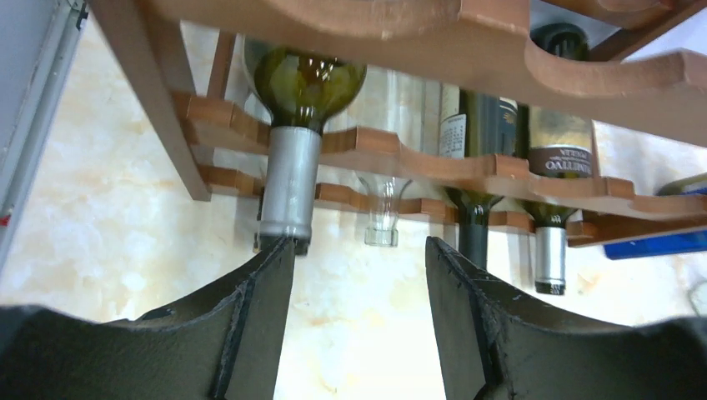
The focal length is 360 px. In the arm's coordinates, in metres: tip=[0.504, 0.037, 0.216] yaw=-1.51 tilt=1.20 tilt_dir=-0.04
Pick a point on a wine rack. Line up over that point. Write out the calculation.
Wine rack: at (644, 95)
Spot straight below the gripper: (305, 285)
Gap right in the picture ≈ 0.100 m
Gap up in the picture ≈ 0.054 m
Picture right, in the arm's axes = (cos(yaw), sin(yaw)) = (cos(-1.51), sin(-1.51)) = (0.061, -0.998)
Picture up, in the arm's axes = (-sin(yaw), cos(yaw)) = (0.998, 0.061)
Move = gap right × picture right + gap up × picture up = 0.100 × (0.061, -0.998) + 0.054 × (0.998, 0.061) = (0.060, -0.097) m
Target = tip + move = (0.504, 0.037) + (0.060, -0.097) = (0.564, -0.060) m
Distance to move = √(0.060² + (-0.097)²) = 0.114 m
Already lined up (within 0.02 m)? 0.114 ≥ 0.02, so no
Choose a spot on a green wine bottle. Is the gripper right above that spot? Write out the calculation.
Green wine bottle: at (305, 83)
Spot straight below the gripper: (305, 285)
Gap right in the picture ≈ -0.024 m
Gap up in the picture ≈ 0.087 m
Picture right, in the arm's axes = (cos(yaw), sin(yaw)) = (cos(-1.51), sin(-1.51)) = (0.061, -0.998)
Picture up, in the arm's axes = (-sin(yaw), cos(yaw)) = (0.998, 0.061)
Move = gap right × picture right + gap up × picture up = -0.024 × (0.061, -0.998) + 0.087 × (0.998, 0.061) = (0.085, 0.029) m
Target = tip + move = (0.504, 0.037) + (0.085, 0.029) = (0.589, 0.066) m
Distance to move = √(0.085² + 0.029²) = 0.090 m
Lined up (within 0.02 m)? 0.090 ≥ 0.02, so no
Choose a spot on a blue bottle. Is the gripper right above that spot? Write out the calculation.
Blue bottle: at (679, 243)
Spot straight below the gripper: (305, 285)
Gap right in the picture ≈ 0.369 m
Gap up in the picture ≈ 0.043 m
Picture right, in the arm's axes = (cos(yaw), sin(yaw)) = (cos(-1.51), sin(-1.51)) = (0.061, -0.998)
Picture up, in the arm's axes = (-sin(yaw), cos(yaw)) = (0.998, 0.061)
Move = gap right × picture right + gap up × picture up = 0.369 × (0.061, -0.998) + 0.043 × (0.998, 0.061) = (0.065, -0.366) m
Target = tip + move = (0.504, 0.037) + (0.065, -0.366) = (0.569, -0.329) m
Distance to move = √(0.065² + (-0.366)²) = 0.372 m
Lined up (within 0.02 m)? 0.372 ≥ 0.02, so no
